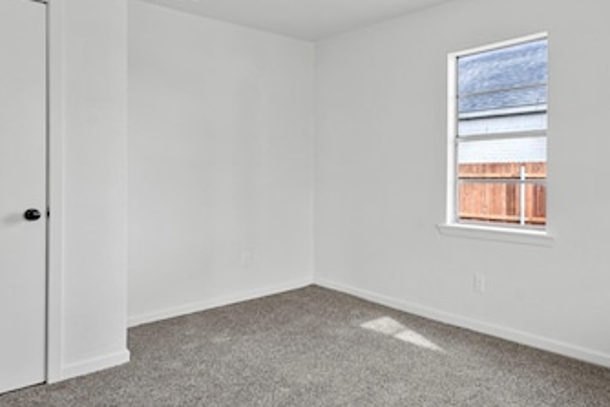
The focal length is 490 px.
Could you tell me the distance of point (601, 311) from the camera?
9.27 feet

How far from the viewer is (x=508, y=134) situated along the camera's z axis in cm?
340

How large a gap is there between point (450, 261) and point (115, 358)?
2408 mm

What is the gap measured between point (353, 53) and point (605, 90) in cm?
250

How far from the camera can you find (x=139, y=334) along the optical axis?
4005 millimetres

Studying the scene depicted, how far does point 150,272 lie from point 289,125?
188 cm

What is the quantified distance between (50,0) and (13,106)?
0.65 m

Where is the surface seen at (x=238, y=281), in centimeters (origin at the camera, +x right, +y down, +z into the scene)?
(-57, 72, 483)

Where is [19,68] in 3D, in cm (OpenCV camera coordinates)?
(-155, -77, 304)

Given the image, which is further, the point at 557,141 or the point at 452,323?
the point at 452,323

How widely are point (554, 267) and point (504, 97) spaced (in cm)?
130

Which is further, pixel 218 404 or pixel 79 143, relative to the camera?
pixel 79 143

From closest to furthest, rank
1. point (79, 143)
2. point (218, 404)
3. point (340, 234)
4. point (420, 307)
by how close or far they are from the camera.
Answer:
point (218, 404), point (79, 143), point (420, 307), point (340, 234)

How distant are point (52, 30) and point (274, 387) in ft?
7.94

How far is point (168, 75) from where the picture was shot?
4.35 metres

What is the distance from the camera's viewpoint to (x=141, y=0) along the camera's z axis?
4149 millimetres

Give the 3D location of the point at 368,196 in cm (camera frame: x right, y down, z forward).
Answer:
(63, -8, 458)

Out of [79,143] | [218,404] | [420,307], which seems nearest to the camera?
[218,404]

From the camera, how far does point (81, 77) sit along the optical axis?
322 cm

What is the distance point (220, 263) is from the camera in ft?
15.5

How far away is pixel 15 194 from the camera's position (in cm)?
308

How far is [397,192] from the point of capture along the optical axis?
14.0 ft

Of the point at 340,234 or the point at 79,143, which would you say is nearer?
the point at 79,143
